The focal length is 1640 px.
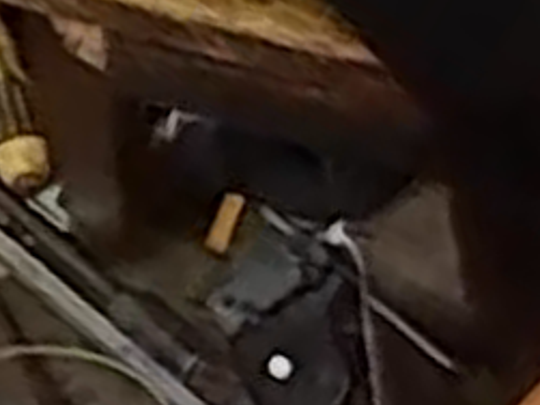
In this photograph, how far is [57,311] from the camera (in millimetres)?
772

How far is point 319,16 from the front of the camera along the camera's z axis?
1.699ft

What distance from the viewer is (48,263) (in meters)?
0.78

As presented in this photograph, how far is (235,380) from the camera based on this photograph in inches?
29.42

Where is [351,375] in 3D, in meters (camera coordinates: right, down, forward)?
(0.036, 0.076, 0.720)

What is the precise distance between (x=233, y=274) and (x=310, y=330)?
0.06 metres

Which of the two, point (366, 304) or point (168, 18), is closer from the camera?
point (168, 18)

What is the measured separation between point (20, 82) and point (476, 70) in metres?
0.38

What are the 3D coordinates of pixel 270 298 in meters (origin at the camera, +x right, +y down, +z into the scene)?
(0.000, 0.043, 0.741)

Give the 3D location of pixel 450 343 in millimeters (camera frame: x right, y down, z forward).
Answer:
(80, 63, 723)

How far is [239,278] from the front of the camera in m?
0.75

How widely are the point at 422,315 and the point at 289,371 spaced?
6.6 centimetres

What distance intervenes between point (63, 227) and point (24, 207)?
2.0 centimetres

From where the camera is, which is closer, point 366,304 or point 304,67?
point 304,67

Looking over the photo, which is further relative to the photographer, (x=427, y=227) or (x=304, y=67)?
(x=427, y=227)

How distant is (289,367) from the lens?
72.5 cm

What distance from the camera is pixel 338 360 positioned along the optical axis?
28.39 inches

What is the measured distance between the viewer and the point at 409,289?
74.7cm

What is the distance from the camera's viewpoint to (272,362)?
0.73 metres

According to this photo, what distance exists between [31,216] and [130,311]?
0.228 feet

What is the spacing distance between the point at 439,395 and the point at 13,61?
0.26m
